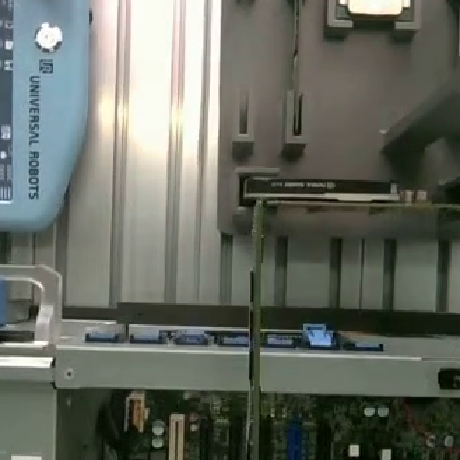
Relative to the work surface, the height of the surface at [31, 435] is 16.4 cm.
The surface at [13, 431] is 16.4 cm above the work surface.
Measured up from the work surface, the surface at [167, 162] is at 0.0 cm.
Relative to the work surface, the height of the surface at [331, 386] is 17.0 cm.
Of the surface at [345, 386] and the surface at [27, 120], the surface at [345, 386] is higher.
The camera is 40.0 cm above the work surface.
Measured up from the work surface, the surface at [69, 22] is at 3.7 cm.
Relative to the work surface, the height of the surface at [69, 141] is 3.3 cm.
